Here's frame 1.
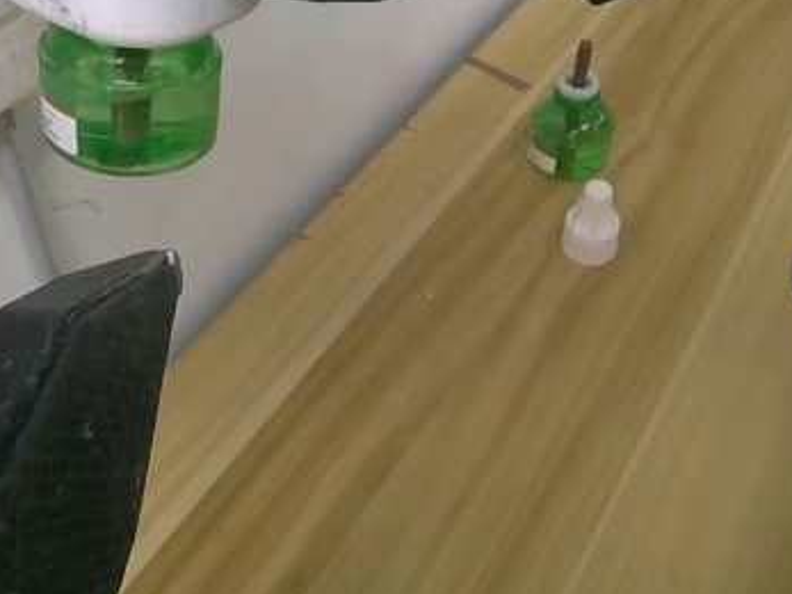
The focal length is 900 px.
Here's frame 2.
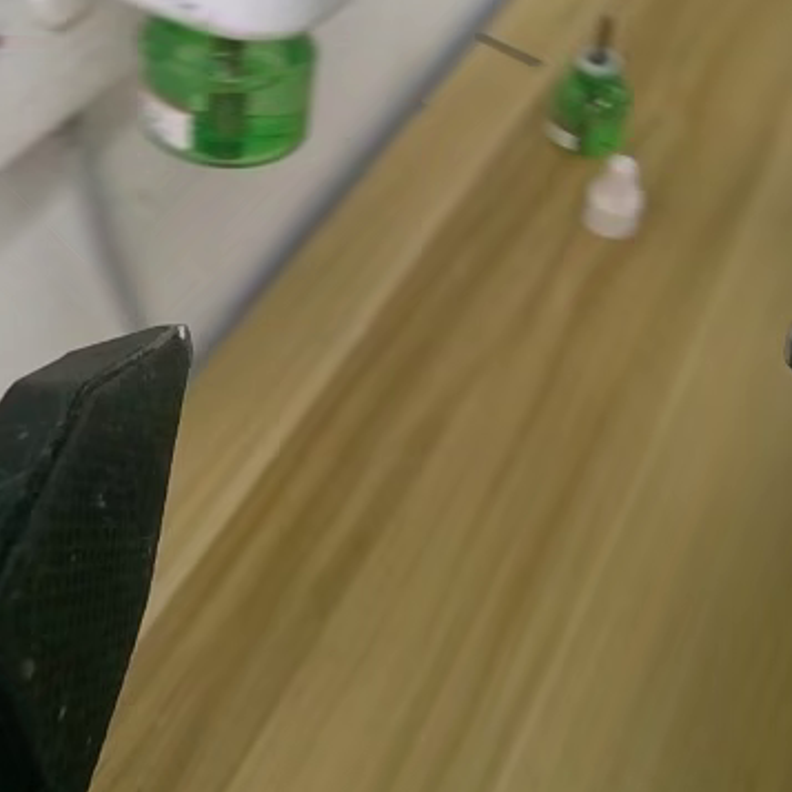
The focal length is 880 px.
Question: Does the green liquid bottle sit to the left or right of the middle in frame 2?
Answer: left

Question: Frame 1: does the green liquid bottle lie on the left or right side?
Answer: left

